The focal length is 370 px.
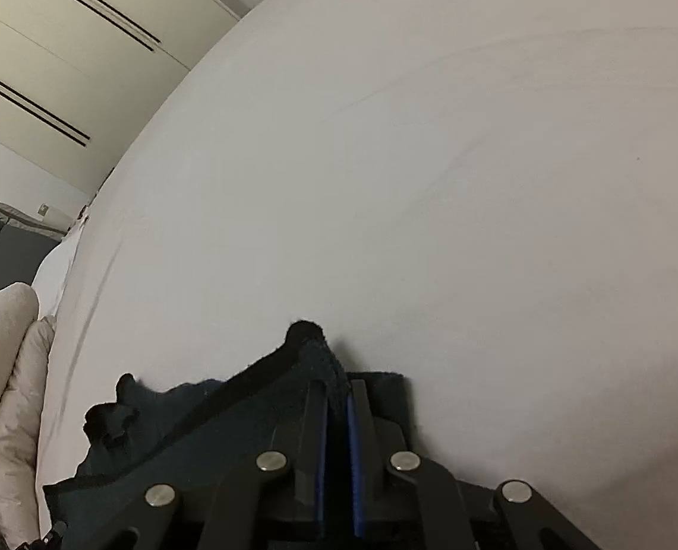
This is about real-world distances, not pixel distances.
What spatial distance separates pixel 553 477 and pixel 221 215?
272mm

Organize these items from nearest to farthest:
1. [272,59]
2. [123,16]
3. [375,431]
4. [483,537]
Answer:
[483,537], [375,431], [272,59], [123,16]

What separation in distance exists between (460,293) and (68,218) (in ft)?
7.635

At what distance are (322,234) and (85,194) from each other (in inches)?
104.42

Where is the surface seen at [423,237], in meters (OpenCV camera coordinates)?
(0.034, -0.015, 0.142)

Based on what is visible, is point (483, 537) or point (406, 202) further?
point (406, 202)

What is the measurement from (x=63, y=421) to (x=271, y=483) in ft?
1.844

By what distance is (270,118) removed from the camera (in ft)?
1.004

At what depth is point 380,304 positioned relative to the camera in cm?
14.1

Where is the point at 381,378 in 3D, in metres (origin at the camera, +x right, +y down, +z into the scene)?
(0.015, 0.036, 0.121)

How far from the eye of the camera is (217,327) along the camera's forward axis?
0.209 meters

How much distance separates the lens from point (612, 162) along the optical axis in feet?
0.321

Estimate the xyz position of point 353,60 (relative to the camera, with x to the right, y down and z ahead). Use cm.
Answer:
(1.2, -17.5, 25.8)

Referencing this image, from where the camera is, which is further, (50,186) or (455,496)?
(50,186)

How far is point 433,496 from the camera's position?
0.207 ft

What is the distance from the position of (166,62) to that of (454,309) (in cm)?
228.0

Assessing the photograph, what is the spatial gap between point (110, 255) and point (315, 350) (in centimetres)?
54.6

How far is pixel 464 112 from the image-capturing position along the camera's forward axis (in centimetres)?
15.6

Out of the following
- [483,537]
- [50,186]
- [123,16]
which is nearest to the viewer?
[483,537]

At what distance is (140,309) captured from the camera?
31.7cm

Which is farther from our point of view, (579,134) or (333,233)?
(333,233)

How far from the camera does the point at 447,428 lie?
0.103m

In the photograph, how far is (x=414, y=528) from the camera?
59mm
